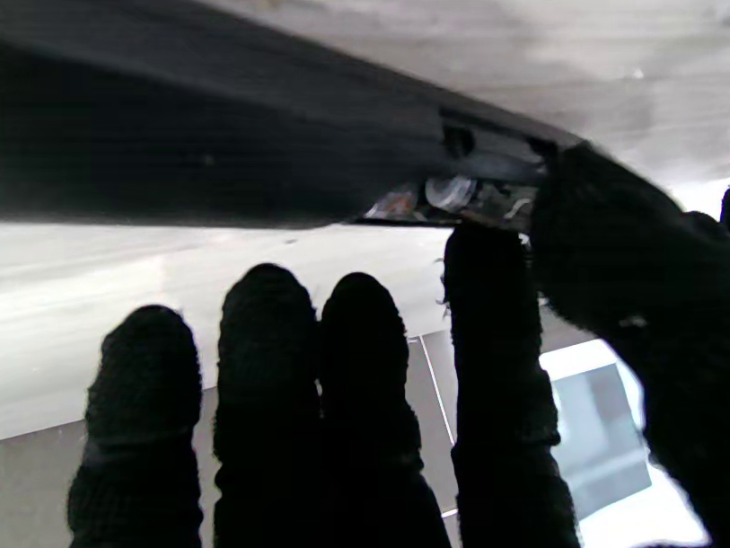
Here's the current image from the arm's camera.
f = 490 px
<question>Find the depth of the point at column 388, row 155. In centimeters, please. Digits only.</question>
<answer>6.6</answer>
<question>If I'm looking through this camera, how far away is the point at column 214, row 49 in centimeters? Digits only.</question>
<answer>5.3</answer>
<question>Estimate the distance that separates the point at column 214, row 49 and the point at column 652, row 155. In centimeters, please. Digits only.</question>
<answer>12.9</answer>
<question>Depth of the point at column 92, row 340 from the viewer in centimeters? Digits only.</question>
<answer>17.6</answer>
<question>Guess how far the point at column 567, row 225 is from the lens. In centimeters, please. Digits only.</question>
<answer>6.8</answer>
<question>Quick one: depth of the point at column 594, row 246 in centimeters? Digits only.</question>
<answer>6.4</answer>
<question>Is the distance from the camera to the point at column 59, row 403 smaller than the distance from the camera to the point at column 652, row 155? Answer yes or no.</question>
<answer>No.</answer>
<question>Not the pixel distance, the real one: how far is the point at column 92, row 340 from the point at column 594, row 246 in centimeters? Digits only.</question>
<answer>17.0</answer>
